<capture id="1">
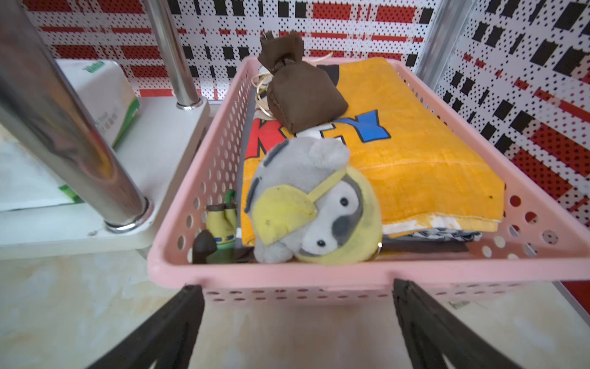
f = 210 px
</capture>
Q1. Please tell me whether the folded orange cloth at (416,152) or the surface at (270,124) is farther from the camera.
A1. the surface at (270,124)

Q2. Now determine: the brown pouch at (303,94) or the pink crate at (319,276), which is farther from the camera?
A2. the brown pouch

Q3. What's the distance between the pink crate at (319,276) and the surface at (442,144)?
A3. 6.4 in

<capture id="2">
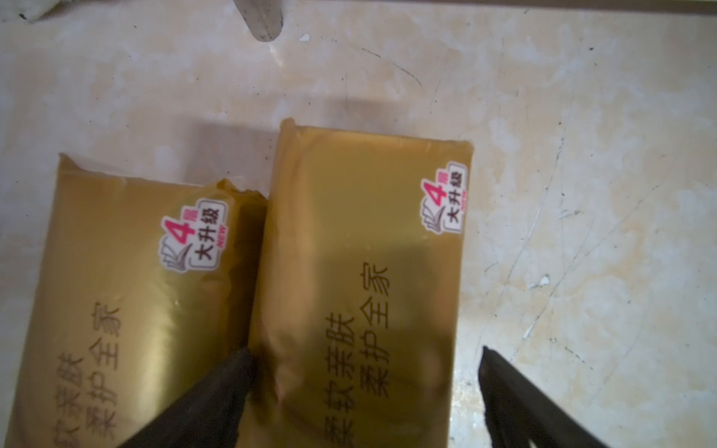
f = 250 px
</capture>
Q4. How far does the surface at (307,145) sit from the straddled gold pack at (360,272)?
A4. 1.9 in

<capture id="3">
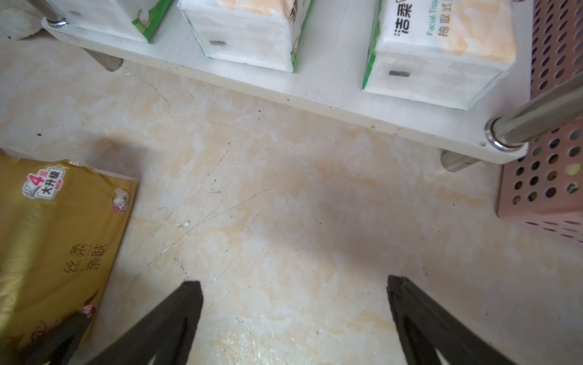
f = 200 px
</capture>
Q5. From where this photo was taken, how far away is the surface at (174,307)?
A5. 3.0 in

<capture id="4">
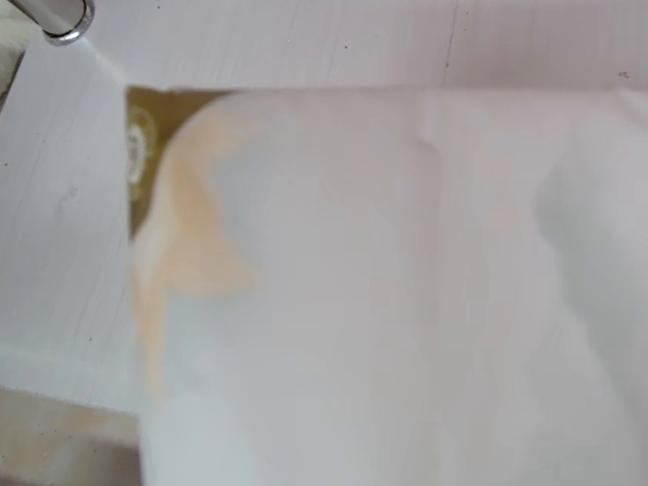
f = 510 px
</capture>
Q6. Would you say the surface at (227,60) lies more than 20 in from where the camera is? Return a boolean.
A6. false

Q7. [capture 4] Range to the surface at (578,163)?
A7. 2.1 in

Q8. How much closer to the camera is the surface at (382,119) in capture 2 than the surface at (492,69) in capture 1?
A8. 5.4 in

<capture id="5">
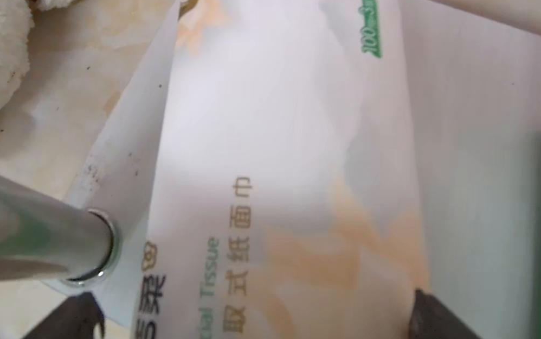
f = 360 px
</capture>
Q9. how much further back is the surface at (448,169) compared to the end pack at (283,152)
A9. 2.5 in

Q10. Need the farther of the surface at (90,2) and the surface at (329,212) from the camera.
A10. the surface at (90,2)

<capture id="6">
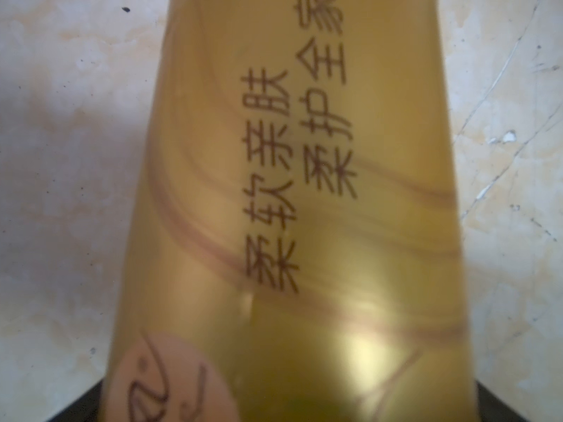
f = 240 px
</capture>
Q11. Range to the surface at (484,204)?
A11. 4.7 in

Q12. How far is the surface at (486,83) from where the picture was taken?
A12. 5.1 in

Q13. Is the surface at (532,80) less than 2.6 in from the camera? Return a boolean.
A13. false

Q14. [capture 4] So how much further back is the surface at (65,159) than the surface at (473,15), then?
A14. 2.3 in

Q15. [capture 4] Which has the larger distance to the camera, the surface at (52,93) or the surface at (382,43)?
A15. the surface at (52,93)

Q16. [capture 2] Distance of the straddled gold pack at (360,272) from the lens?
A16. 3.5 in

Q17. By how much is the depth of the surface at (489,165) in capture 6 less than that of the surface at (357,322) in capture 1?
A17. 1.7 in

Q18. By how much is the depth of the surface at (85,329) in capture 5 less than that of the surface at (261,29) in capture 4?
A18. 6.6 in

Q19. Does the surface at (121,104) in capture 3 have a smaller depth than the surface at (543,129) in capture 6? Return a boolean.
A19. false

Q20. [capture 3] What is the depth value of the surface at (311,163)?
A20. 9.6 in

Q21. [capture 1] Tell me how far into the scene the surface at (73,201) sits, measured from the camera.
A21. 5.9 in

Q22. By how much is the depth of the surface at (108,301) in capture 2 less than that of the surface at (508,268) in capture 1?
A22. 1.1 in

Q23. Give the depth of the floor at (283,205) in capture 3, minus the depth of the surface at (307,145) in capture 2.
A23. 5.5 in

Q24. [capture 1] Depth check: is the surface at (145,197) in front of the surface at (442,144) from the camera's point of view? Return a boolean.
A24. true

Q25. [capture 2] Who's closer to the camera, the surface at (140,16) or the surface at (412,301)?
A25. the surface at (412,301)

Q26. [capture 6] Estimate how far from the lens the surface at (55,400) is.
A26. 4.7 in

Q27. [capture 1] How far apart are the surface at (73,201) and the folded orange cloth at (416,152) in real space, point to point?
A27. 10.5 in

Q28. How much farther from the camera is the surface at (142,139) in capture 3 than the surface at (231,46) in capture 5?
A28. 5.3 in

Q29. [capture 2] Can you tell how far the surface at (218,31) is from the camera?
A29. 7.0 in

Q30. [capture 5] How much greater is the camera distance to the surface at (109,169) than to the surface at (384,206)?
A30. 2.1 in

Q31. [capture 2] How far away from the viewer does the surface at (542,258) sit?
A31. 6.5 in

